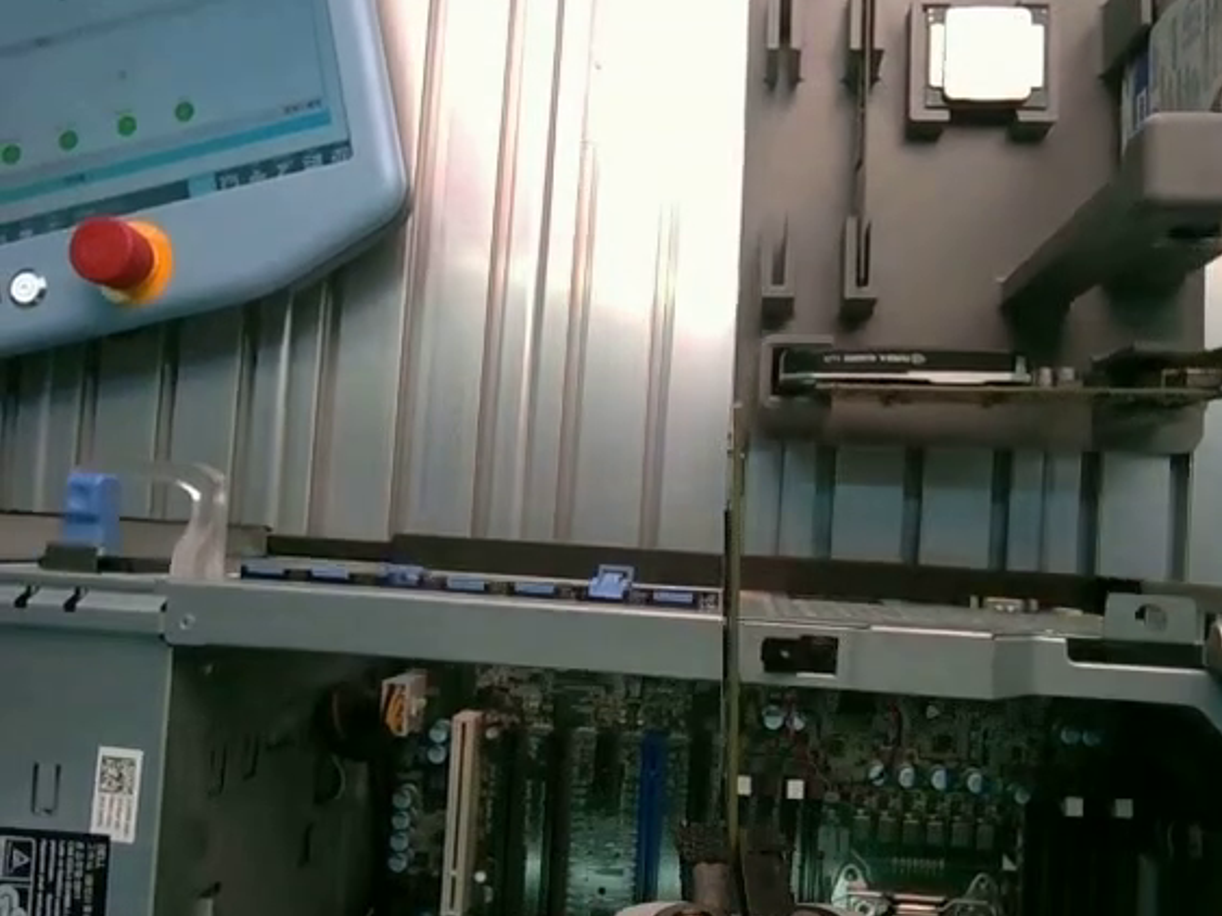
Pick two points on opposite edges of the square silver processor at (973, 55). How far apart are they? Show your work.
True span ~ 5.0 cm
Edges: (930, 55), (1045, 55)
Span in the image = 1045 - 930 = 115 px
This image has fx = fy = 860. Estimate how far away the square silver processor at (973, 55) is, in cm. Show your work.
Depth = focal length * true span / span in the image = 860 * 5.0 / 115 = 37.4 cm
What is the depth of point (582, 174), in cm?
40.2
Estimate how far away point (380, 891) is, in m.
0.369
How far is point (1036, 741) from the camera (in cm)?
36.3
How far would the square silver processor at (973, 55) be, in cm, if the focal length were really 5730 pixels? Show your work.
Depth = focal length * true span / span in the image = 5730 * 5.0 / 115 = 249.1 cm
